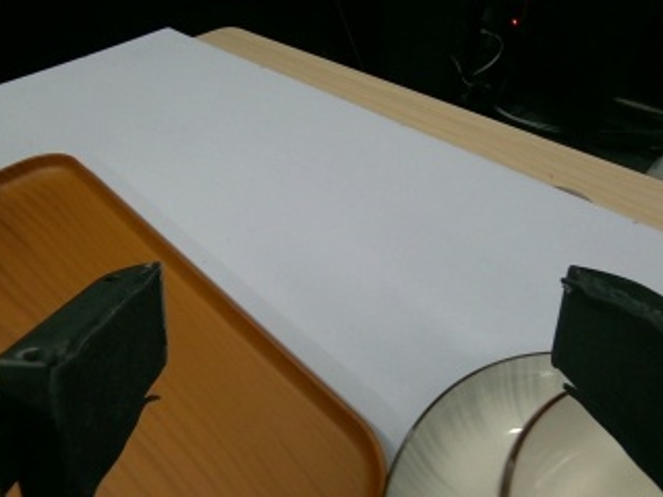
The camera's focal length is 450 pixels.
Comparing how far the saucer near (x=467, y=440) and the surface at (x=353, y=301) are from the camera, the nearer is the saucer near (x=467, y=440).
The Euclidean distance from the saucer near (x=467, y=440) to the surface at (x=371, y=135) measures 0.27 m.
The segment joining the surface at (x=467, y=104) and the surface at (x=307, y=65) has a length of 1.18 m.
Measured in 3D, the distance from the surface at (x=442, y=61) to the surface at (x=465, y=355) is 1.34 m.
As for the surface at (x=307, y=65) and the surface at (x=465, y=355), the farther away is the surface at (x=307, y=65).
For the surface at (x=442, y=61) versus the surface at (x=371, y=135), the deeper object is the surface at (x=442, y=61).
